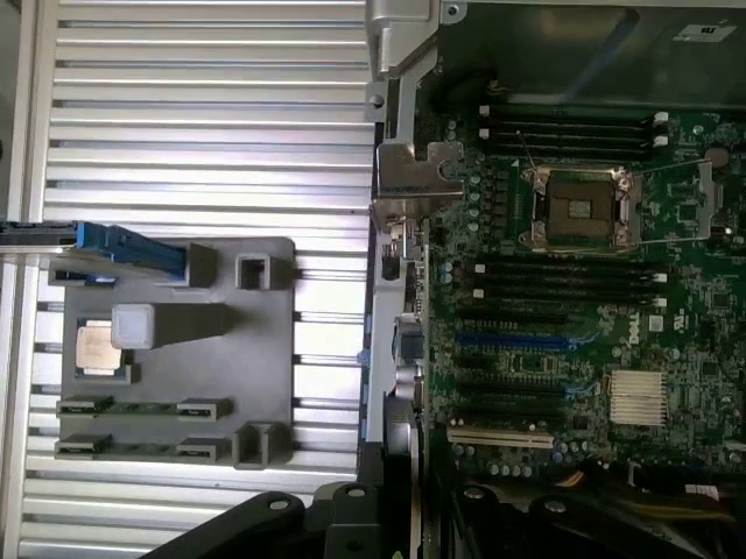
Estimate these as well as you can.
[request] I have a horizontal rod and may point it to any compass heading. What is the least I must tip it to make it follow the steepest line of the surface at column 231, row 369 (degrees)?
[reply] 1
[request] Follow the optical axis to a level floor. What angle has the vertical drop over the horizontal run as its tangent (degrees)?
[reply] 85
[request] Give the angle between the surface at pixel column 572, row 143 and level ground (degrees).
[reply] 1
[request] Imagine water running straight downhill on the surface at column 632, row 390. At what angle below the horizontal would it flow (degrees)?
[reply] 7
